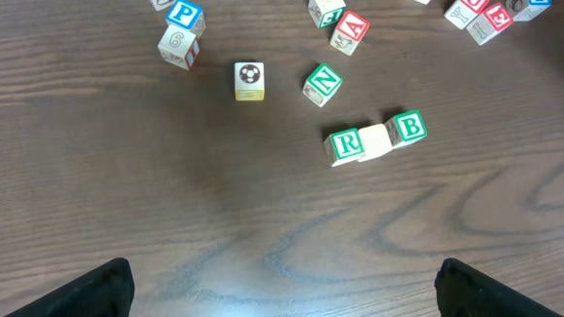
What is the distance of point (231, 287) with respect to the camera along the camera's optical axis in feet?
1.016

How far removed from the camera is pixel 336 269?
323mm

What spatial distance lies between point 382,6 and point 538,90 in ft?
0.722

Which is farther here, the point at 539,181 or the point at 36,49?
the point at 539,181

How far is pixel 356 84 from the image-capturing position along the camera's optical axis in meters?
0.369

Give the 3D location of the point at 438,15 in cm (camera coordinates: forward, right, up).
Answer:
(40.1, 19.8, 18.1)

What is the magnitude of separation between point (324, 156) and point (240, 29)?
6.93 inches

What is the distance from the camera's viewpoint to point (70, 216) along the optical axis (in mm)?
309

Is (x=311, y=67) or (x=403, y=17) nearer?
(x=311, y=67)

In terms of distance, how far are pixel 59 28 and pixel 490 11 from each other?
1.614ft

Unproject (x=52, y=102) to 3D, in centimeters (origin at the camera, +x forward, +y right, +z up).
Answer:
(33.1, -24.1, 5.8)

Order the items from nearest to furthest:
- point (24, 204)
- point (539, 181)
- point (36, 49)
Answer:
point (24, 204) < point (36, 49) < point (539, 181)

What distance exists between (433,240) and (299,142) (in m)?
0.179

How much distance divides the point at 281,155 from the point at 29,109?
0.266 metres

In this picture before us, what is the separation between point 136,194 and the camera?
320mm

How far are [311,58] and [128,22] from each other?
0.691 feet

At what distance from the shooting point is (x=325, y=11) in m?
0.352

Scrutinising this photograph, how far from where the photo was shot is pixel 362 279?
324mm

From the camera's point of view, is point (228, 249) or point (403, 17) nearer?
point (228, 249)

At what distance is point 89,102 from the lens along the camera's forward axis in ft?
1.100

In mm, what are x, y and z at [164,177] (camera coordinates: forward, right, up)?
(326, -121, -19)

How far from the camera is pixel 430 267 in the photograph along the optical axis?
333 mm

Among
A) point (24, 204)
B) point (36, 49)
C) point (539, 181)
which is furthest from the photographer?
point (539, 181)
